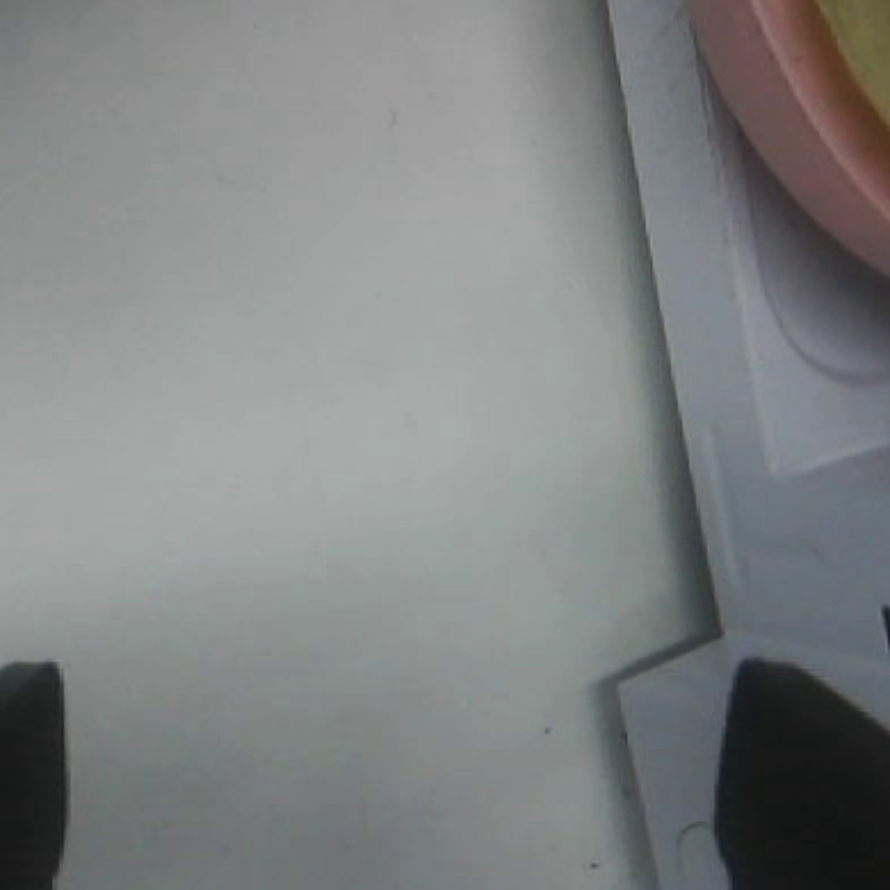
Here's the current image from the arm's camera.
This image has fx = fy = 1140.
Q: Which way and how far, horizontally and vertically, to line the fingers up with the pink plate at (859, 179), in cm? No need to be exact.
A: right 9 cm / up 4 cm
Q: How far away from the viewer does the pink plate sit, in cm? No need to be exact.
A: about 23 cm
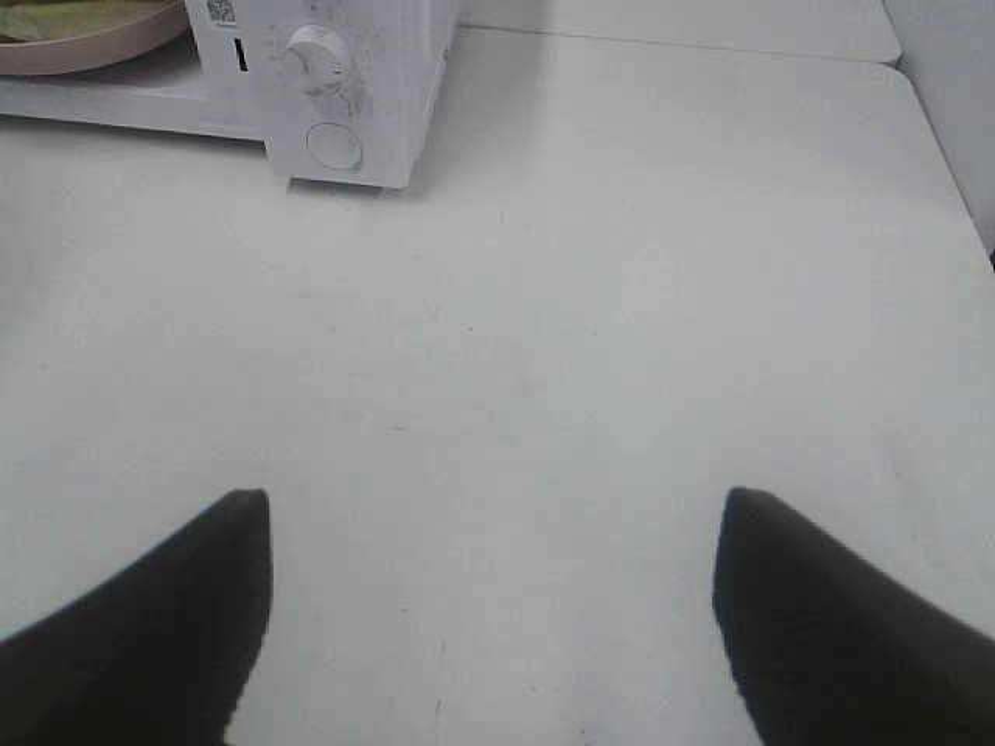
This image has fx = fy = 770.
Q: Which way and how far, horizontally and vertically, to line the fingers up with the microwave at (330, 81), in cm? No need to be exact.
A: left 9 cm / up 5 cm
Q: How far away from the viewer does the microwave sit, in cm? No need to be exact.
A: about 44 cm
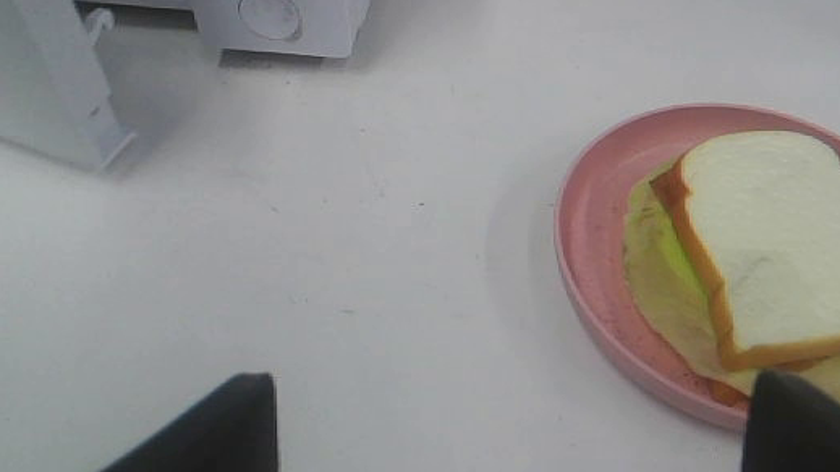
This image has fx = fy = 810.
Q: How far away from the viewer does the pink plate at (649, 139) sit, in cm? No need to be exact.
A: about 48 cm
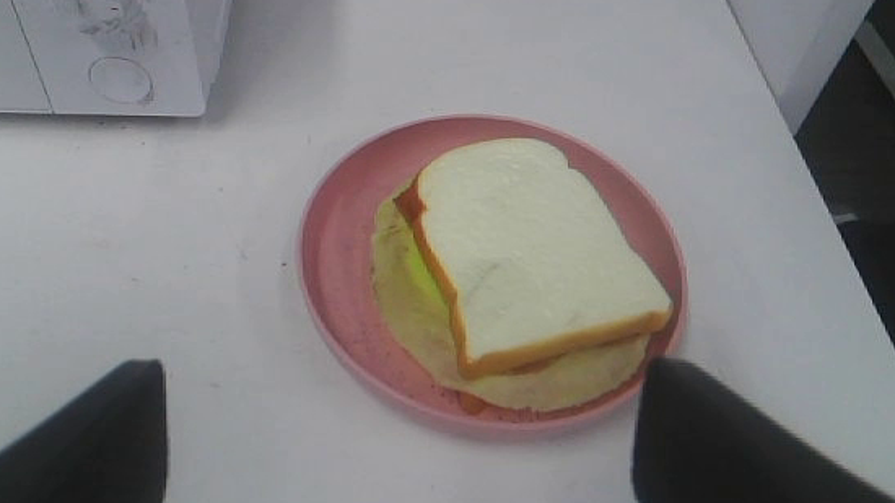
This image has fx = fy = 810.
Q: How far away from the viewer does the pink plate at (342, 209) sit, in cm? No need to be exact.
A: about 48 cm
